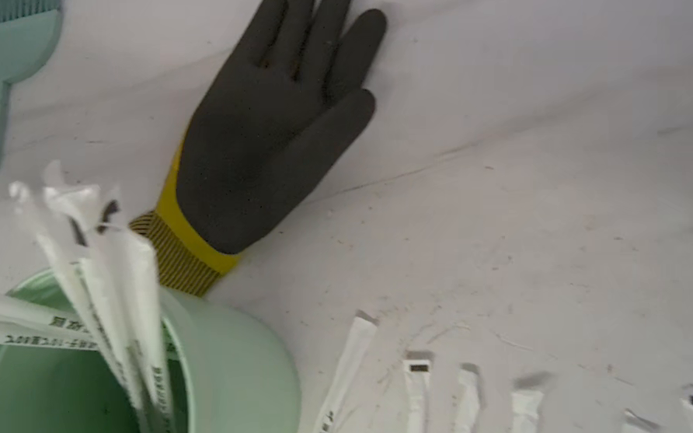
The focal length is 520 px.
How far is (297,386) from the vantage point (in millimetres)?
312

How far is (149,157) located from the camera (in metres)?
0.367

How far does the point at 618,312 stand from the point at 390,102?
0.555 ft

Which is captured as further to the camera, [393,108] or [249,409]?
[393,108]

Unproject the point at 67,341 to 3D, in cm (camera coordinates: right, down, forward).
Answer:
(-11.9, 5.0, 20.5)

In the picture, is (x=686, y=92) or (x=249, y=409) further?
(x=686, y=92)

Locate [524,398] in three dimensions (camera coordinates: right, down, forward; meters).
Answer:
(0.089, 0.089, 0.295)

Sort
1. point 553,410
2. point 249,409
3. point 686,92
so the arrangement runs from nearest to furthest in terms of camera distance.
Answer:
point 249,409
point 553,410
point 686,92

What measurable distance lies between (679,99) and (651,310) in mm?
112

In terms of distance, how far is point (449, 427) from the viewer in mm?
301

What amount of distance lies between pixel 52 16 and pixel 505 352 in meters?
0.412

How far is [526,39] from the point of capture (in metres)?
0.352

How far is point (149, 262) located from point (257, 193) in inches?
7.25

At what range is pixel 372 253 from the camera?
33.0 cm

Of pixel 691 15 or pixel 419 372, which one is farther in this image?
pixel 691 15

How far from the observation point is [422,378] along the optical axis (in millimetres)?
307

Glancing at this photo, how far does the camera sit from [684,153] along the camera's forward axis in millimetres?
324

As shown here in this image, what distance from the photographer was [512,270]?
0.318 m

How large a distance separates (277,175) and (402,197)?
0.256ft

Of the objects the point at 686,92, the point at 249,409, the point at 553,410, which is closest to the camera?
the point at 249,409

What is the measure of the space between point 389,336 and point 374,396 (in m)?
0.033

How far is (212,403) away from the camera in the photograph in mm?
180

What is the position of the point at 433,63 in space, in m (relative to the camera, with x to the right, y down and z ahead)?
(0.052, -0.092, 0.356)
